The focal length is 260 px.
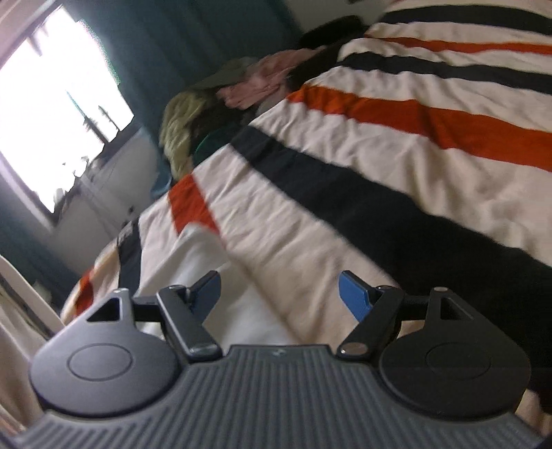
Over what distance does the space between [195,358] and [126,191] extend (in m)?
1.836

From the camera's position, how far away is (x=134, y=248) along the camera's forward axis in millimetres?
581

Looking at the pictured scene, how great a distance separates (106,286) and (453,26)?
1.246 m

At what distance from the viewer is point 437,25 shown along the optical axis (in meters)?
0.540

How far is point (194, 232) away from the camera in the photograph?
322 mm

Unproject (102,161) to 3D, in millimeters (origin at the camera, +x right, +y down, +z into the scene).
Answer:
(-1259, -381, 1453)

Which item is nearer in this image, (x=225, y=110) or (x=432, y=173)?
(x=432, y=173)

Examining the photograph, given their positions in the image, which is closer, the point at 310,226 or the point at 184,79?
the point at 310,226

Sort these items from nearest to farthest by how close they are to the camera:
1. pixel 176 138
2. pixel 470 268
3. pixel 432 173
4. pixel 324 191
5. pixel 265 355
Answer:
pixel 265 355 < pixel 470 268 < pixel 432 173 < pixel 324 191 < pixel 176 138

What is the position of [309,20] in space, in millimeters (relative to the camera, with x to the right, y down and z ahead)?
(203, -1475, 1534)

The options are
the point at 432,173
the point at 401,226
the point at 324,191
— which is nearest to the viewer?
the point at 401,226

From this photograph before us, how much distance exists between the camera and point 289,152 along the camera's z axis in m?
0.504

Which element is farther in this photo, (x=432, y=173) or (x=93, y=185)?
(x=93, y=185)

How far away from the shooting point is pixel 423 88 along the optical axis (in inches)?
15.69

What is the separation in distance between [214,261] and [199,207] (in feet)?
0.885

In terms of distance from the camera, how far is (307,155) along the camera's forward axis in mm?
458

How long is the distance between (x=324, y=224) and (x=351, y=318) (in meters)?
0.127

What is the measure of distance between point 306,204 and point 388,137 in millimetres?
169

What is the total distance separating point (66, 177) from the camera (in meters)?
1.396

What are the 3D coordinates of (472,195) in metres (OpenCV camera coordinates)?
(0.201, -0.022, 0.218)

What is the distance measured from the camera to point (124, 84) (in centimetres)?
124.7

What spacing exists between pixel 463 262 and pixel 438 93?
13.87 inches

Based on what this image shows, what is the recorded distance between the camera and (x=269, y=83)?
3.958ft
